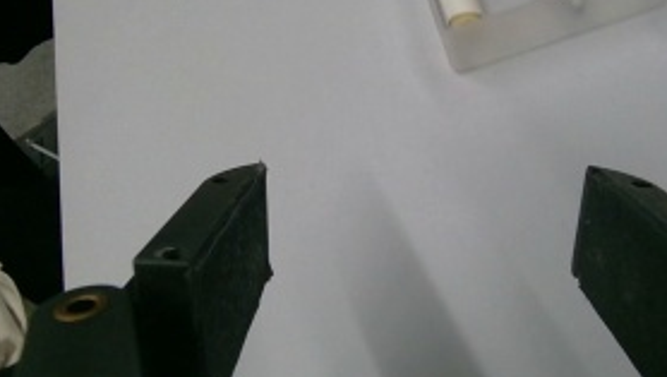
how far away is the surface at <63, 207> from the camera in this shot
About 21.3 cm
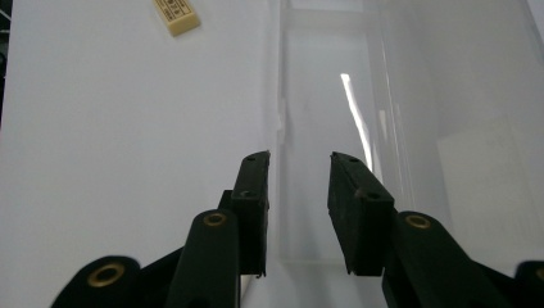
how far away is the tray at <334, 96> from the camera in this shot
About 19.7 cm
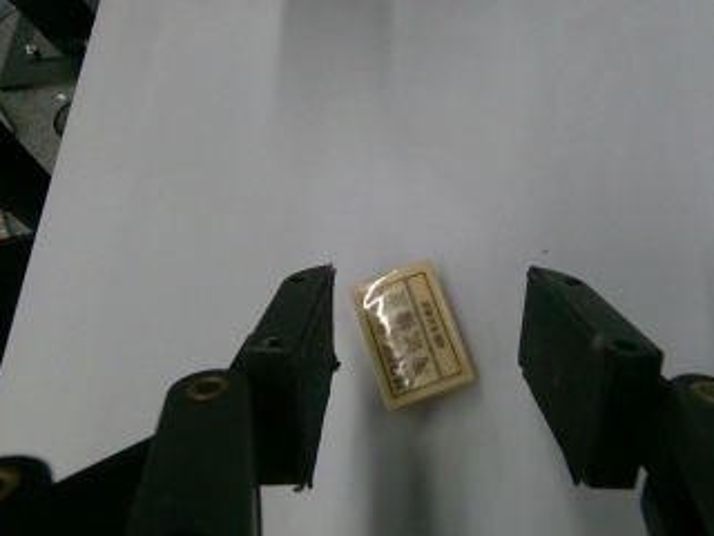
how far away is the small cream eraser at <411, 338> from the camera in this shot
About 11.8 cm
